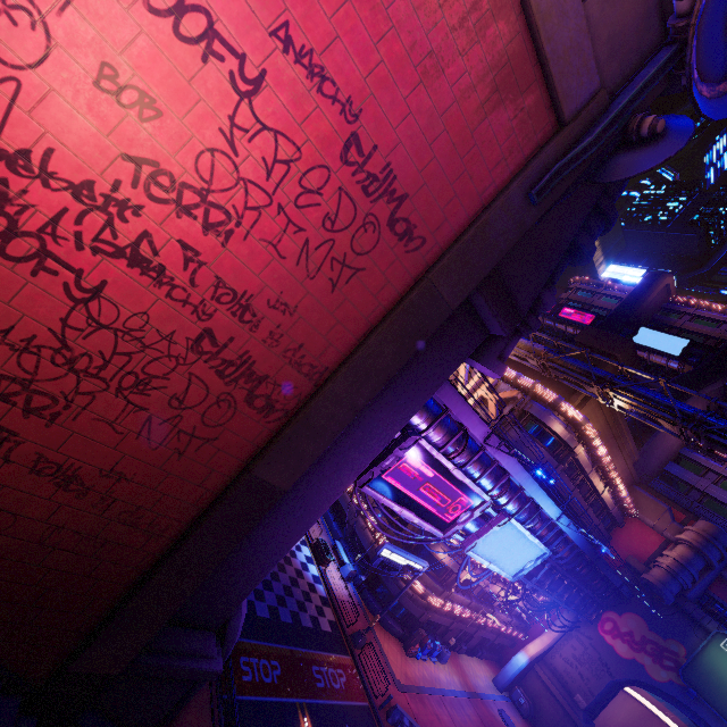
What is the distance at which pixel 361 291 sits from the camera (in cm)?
833

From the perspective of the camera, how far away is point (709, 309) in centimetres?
5616

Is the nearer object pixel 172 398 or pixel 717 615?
pixel 172 398

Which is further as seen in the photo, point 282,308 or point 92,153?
point 282,308

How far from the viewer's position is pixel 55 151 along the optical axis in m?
5.33

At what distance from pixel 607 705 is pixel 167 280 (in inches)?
2138

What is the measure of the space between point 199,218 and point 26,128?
93.6 inches

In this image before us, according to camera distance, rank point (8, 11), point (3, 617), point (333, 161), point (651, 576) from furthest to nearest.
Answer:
point (651, 576), point (3, 617), point (333, 161), point (8, 11)

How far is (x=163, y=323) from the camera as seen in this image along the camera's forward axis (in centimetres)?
681

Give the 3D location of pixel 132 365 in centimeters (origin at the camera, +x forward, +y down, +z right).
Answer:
(686, 3, -436)

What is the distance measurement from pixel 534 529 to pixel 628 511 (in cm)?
2704

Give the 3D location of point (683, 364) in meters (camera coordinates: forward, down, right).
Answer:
(49.38, 0.08, 43.43)

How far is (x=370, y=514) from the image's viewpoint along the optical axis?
33.2 meters

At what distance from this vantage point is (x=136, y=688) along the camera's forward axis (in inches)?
417

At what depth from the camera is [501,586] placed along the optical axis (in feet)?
113

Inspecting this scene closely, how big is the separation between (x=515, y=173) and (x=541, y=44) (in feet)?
7.93

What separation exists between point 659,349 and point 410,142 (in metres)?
60.4

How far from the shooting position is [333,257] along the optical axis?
305 inches

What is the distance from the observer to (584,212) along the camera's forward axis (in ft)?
39.2

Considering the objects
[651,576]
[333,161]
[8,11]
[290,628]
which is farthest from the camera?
[651,576]

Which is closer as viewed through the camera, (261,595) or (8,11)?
(8,11)

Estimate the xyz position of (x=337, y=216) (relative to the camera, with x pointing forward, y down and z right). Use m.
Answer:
(7.45, -3.01, -0.52)

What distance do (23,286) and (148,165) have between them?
276 centimetres
